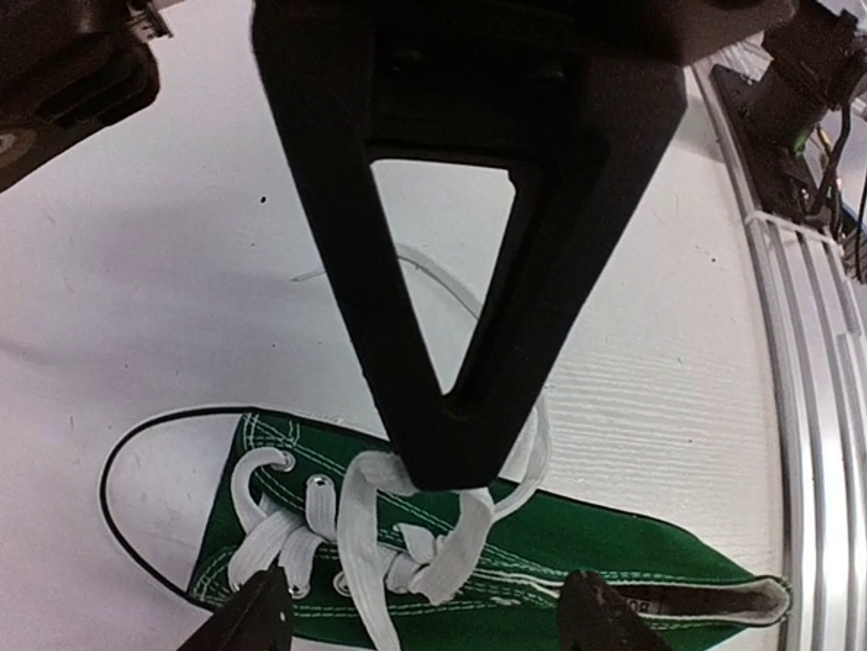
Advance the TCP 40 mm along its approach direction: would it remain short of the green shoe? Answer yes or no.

yes

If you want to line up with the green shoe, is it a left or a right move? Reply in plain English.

Left, as far as I can tell.

